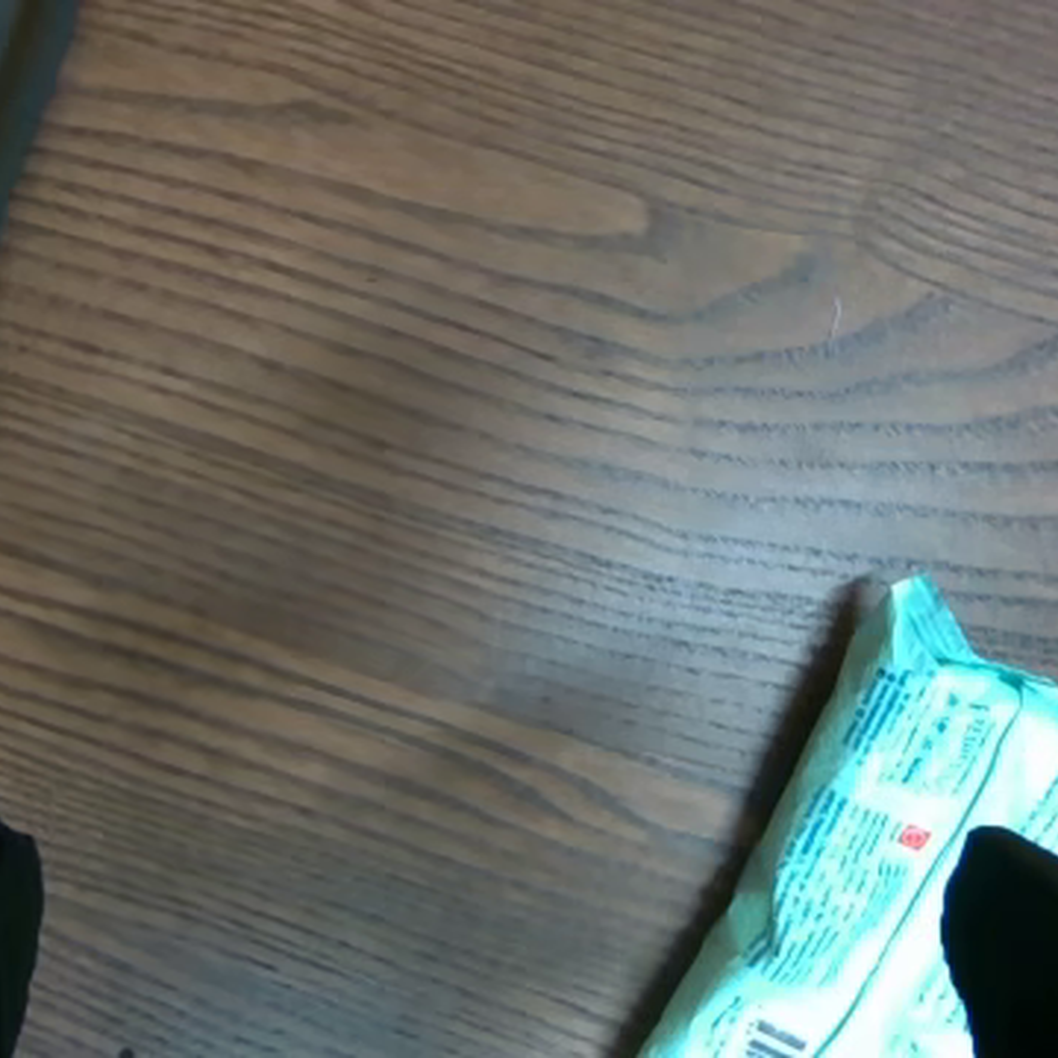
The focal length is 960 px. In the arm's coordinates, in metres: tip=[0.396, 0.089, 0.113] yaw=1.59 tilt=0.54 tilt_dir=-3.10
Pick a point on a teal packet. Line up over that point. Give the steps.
Teal packet: pixel (959, 747)
Going straight down, the gripper lands at: (484, 726)
Offset right in the picture: about 0.091 m
Offset up in the picture: about 0.001 m
Picture right, in the arm's axes = (cos(yaw), sin(yaw)) = (cos(1.59), sin(1.59)) = (-0.019, 1.000)
Picture up, in the arm's axes = (-sin(yaw), cos(yaw)) = (-1.000, -0.019)
Move = offset right * picture right + offset up * picture up = 0.091 * (-0.019, 1.000) + 0.001 * (-1.000, -0.019) = (-0.003, 0.091) m
Goal = tip + move = (0.396, 0.089) + (-0.003, 0.091) = (0.393, 0.180) m
Distance to move = sqrt((-0.003)^2 + 0.091^2) = 0.091 m
Lined up already (within 0.02 m)? 0.091 >= 0.02, so no
